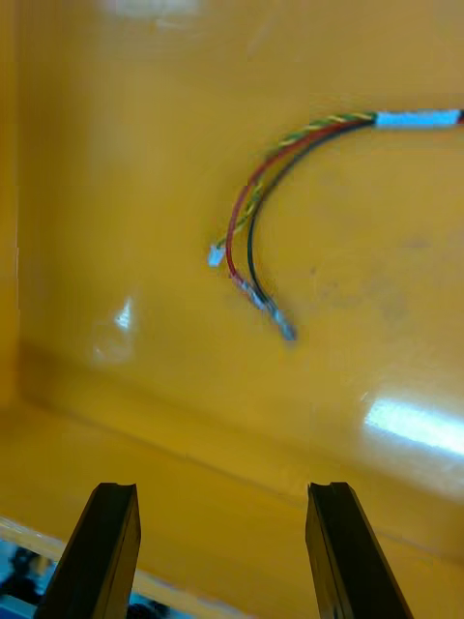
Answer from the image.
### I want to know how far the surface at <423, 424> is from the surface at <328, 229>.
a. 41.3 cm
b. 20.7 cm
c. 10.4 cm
c

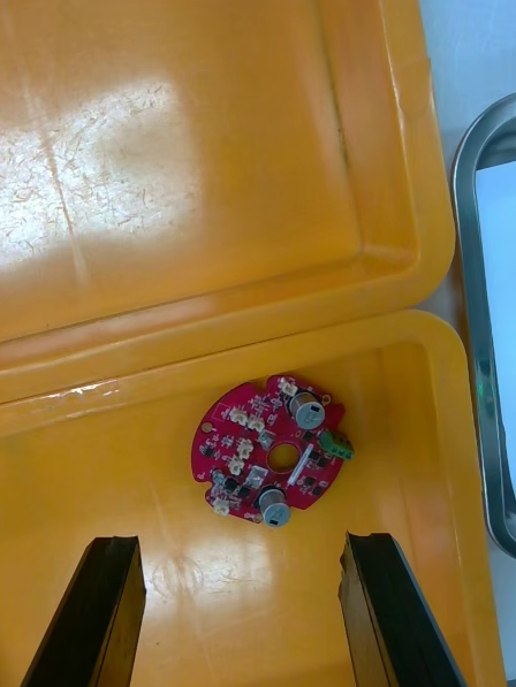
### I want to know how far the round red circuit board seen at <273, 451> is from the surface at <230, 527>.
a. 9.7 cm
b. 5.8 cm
b

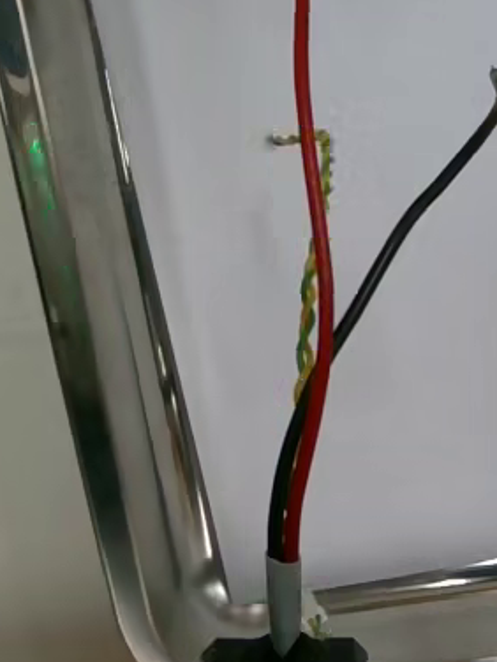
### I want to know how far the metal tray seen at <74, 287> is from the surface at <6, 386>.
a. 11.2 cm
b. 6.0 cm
b

